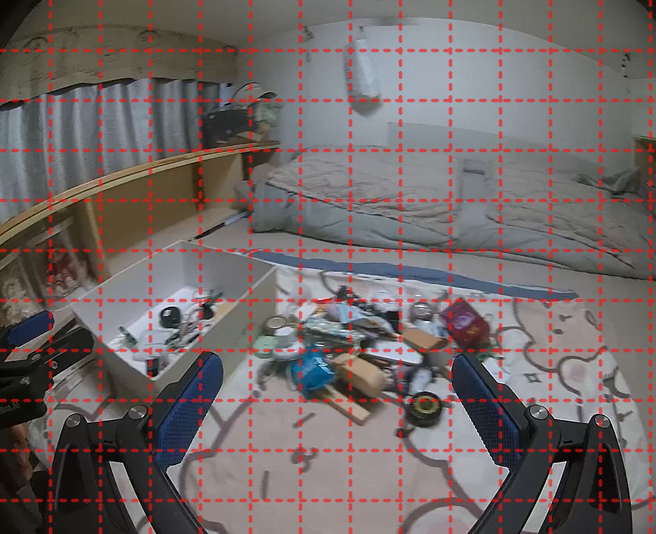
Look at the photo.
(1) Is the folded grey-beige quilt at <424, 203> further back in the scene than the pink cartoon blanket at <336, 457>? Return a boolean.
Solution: True
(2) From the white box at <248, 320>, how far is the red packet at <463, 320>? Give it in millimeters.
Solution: 354 millimeters.
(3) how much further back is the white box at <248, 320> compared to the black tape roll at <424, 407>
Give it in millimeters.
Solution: 118 millimeters.
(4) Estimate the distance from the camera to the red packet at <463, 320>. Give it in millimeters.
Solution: 408 millimeters.
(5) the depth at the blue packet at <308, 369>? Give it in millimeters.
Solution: 348 millimeters.
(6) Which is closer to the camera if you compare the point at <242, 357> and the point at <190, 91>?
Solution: The point at <242, 357>.
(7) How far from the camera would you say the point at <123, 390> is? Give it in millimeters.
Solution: 307 millimeters.
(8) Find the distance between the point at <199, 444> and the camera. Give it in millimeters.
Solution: 260 millimeters.
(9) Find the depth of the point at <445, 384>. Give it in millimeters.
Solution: 347 millimeters.
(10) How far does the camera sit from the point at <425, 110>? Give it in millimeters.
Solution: 1018 millimeters.
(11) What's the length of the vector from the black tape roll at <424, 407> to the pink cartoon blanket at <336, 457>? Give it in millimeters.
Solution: 128 millimeters.
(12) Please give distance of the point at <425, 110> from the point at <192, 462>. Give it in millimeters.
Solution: 1363 millimeters.
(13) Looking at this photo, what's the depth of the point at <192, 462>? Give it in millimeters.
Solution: 233 millimeters.
